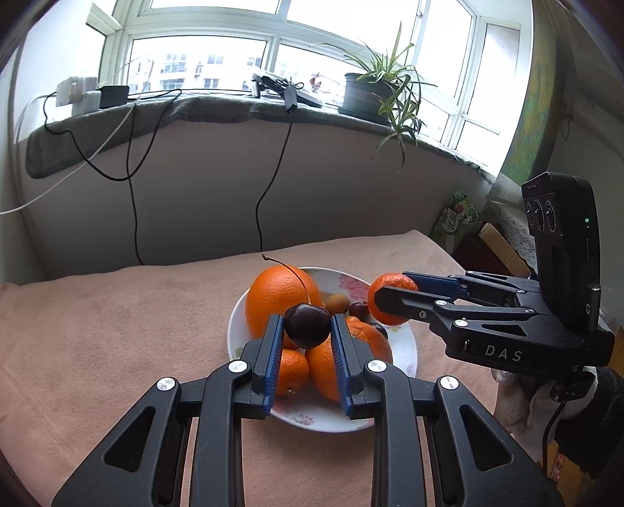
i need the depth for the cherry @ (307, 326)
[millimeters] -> Roughly 115 millimetres from the viewpoint.
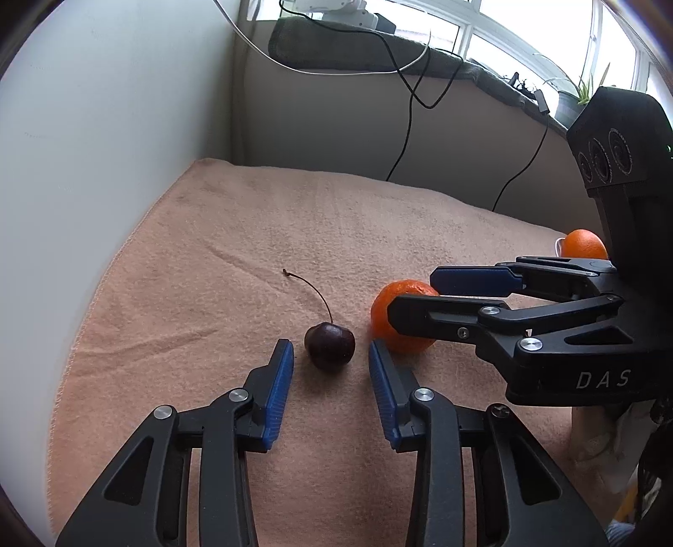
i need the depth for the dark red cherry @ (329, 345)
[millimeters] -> Roughly 117 millimetres from the viewpoint.
